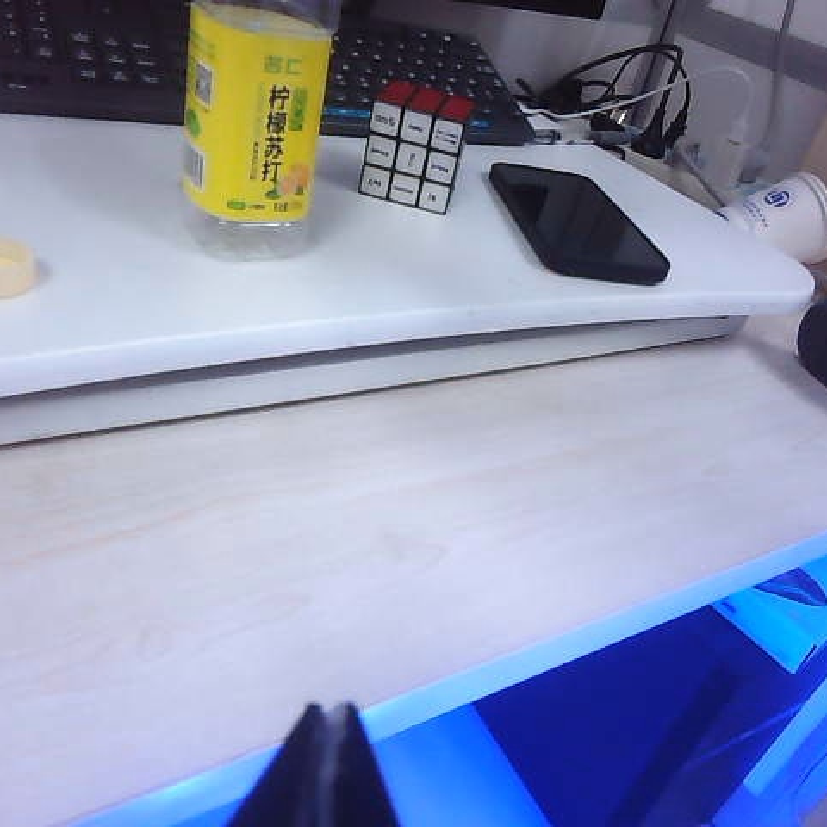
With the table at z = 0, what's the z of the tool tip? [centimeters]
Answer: 9.9
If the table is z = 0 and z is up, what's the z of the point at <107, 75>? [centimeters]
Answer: 2.1
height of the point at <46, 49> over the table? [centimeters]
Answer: 2.8
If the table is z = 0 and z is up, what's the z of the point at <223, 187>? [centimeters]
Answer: 3.7
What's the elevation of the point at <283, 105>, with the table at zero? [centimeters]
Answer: 7.9
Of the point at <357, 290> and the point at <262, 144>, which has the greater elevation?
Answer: point at <262, 144>
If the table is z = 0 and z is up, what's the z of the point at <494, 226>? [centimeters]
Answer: 0.0
